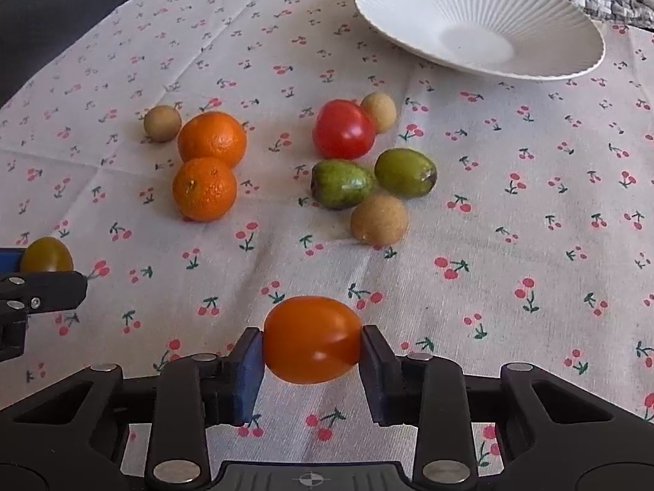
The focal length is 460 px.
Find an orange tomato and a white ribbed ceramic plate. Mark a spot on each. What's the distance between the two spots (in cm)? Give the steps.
Orange tomato: pixel (312, 348), depth ≈ 13.3 cm
White ribbed ceramic plate: pixel (547, 9), depth ≈ 35.8 cm
Offset across the image ≈ 32.7 cm
Depth offset = 35.8 - 13.3 = 22.5 cm
Distance = √(offset across the image² + depth offset²) = √(32.7² + 22.5²) = 39.7 cm
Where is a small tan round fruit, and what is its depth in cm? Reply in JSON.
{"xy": [161, 123], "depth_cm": 30.8}
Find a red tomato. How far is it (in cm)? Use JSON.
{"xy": [343, 129], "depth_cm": 27.1}
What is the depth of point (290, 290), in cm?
23.0
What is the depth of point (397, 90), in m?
0.330
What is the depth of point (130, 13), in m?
0.484
